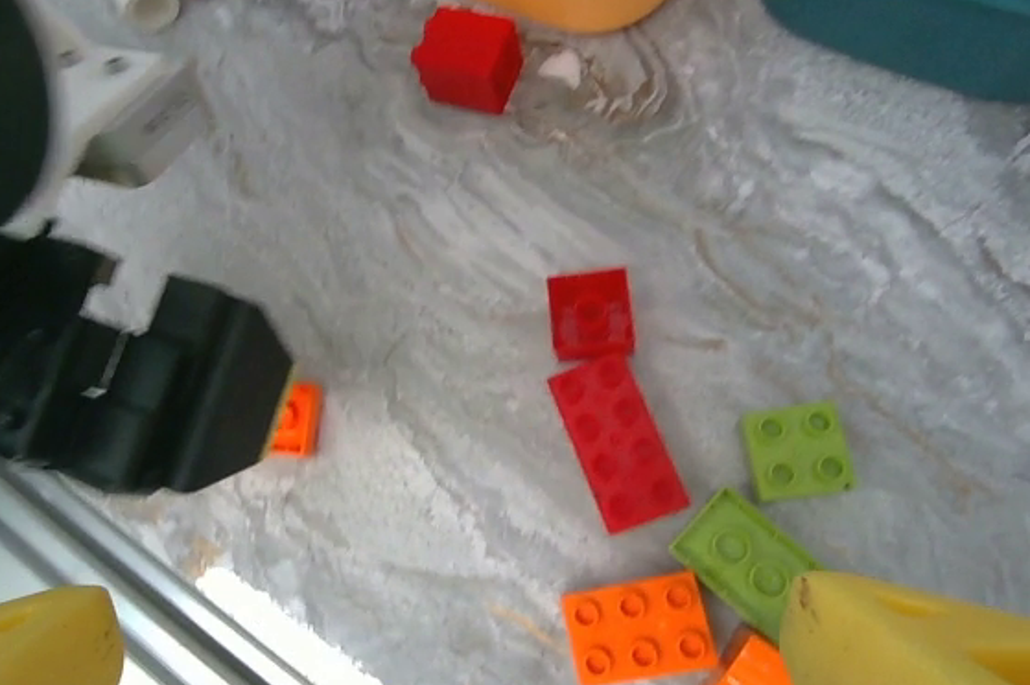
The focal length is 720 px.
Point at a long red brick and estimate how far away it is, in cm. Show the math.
Location: (620, 441)
Endpoints: (583, 364), (650, 519)
Apparent size = √((650 − 583)² + (519 − 364)²) = 169 px
True size ≈ 6.2 cm
Depth = focal length × true size ÷ apparent size = 720 × 6.2 ÷ 169 = 26.4 cm
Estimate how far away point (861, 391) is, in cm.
27.0
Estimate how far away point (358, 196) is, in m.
0.35
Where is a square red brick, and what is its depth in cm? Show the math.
Location: (592, 313)
Endpoints: (549, 321), (633, 310)
Apparent size = √((633 − 549)² + (321 − 310)²) = 85 px
True size ≈ 3.2 cm
Depth = focal length × true size ÷ apparent size = 720 × 3.2 ÷ 85 = 27.1 cm
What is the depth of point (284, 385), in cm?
23.7
